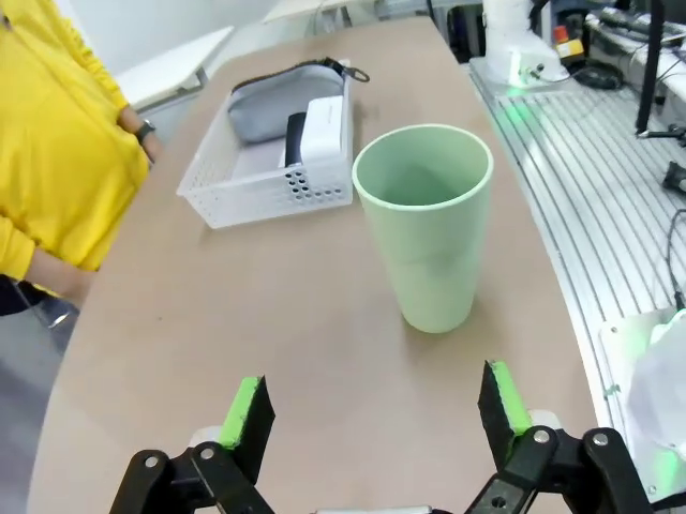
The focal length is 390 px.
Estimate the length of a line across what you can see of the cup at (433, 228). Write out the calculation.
Actual size ≈ 7.7 cm
Edge pixels: (367, 221), (484, 234)
Apparent size = sqrt((484 - 367)^2 + (234 - 221)^2) = 118 px
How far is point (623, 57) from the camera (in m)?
0.716
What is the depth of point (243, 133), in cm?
58.7
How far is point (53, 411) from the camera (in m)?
0.370
